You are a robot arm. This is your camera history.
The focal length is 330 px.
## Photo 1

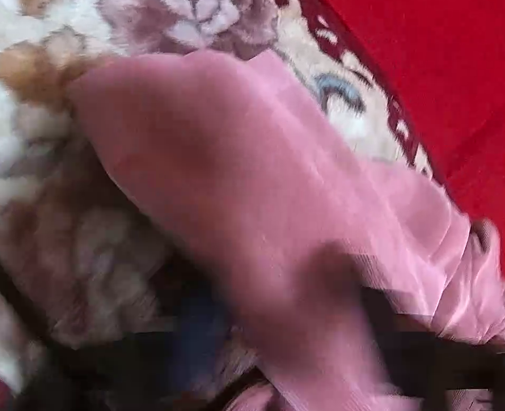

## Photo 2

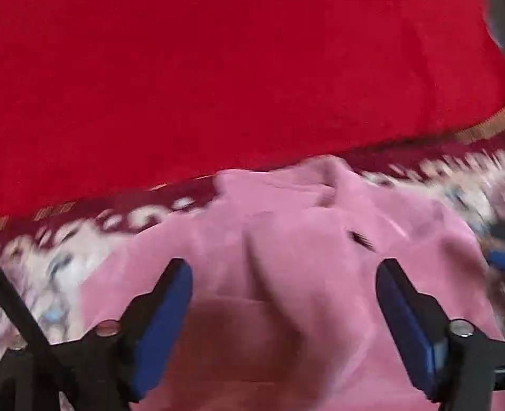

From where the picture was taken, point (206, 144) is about 46.7cm away.
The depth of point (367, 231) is 29.1cm.
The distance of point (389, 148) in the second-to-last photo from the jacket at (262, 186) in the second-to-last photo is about 16.7cm.
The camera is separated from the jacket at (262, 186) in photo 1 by 11.9cm.
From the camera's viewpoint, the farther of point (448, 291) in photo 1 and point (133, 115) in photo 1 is point (448, 291) in photo 1.
